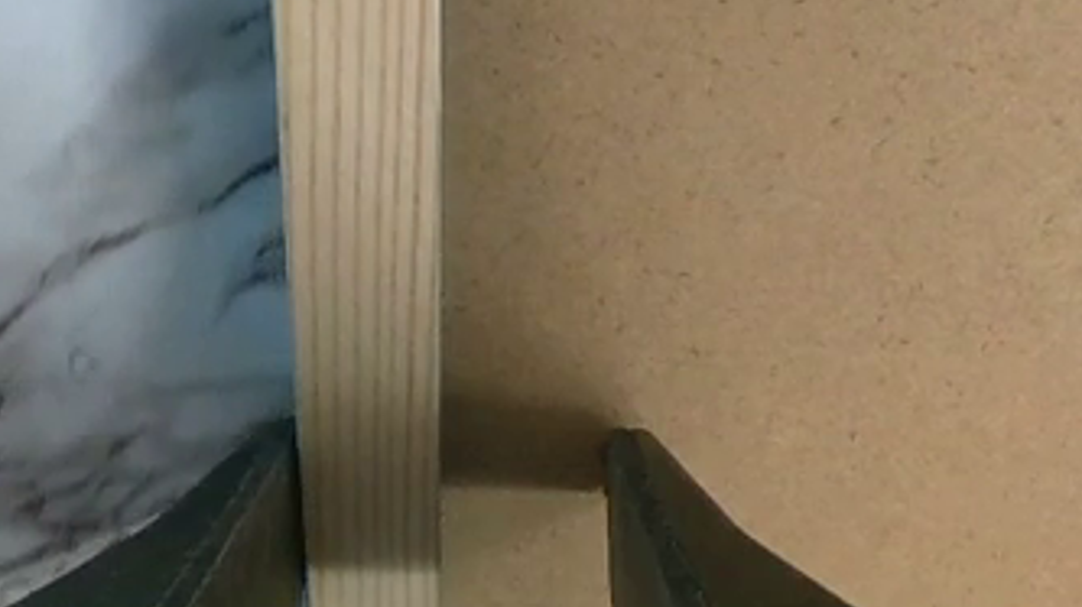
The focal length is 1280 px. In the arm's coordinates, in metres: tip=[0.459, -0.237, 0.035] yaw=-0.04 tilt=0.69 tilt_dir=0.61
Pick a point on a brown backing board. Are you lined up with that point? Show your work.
Brown backing board: pixel (1041, 189)
Where the gripper would land if lowered straight down: (463, 455)
Error right in the picture ≈ 0.058 m
Error up in the picture ≈ 0.029 m
Picture right, in the arm's axes = (cos(yaw), sin(yaw)) = (cos(-0.04), sin(-0.04)) = (0.999, -0.040)
Picture up, in the arm's axes = (-sin(yaw), cos(yaw)) = (0.040, 0.999)
Move = error right × picture right + error up × picture up = 0.058 × (0.999, -0.040) + 0.029 × (0.040, 0.999) = (0.059, 0.027) m
New position = tip + move = (0.459, -0.237) + (0.059, 0.027) = (0.518, -0.210) m
Distance to move = √(0.059² + 0.027²) = 0.065 m
Lined up (within 0.02 m)? 0.065 ≥ 0.02, so no
